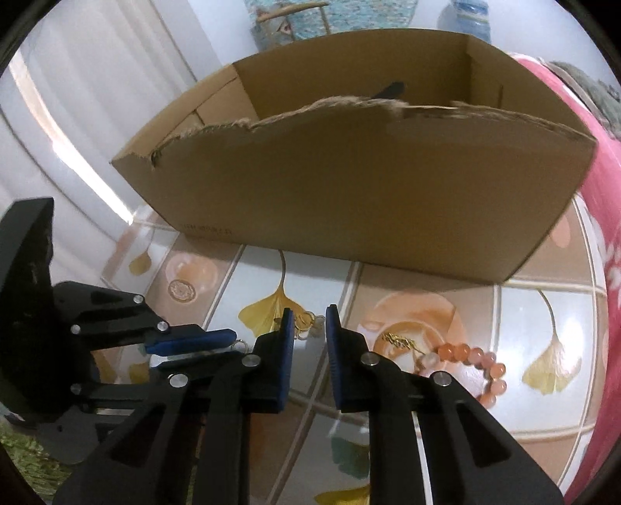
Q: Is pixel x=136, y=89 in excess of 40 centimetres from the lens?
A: Yes.
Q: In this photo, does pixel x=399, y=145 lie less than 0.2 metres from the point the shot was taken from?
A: Yes.
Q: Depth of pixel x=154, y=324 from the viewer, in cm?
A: 12.1 centimetres.
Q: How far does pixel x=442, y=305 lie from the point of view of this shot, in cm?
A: 12.5 centimetres.
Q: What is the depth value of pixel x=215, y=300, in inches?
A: 6.8 inches.
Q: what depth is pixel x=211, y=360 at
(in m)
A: 0.115 metres.
